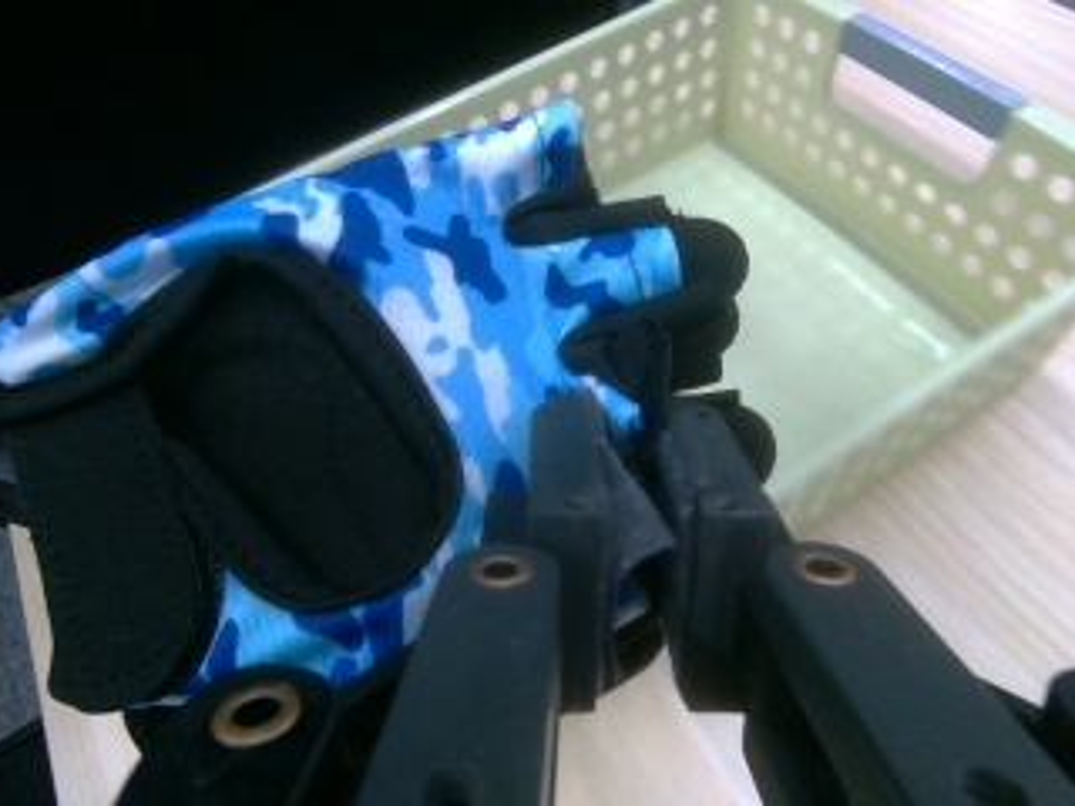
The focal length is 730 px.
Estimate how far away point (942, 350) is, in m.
0.297
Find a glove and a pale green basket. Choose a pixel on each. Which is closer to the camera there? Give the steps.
Glove: pixel (260, 391), depth ≈ 9.1 cm
Pale green basket: pixel (938, 213), depth ≈ 29.7 cm
Compare the depths: 9.1 < 29.7
Answer: glove
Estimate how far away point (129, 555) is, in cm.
10.3
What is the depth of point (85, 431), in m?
0.108
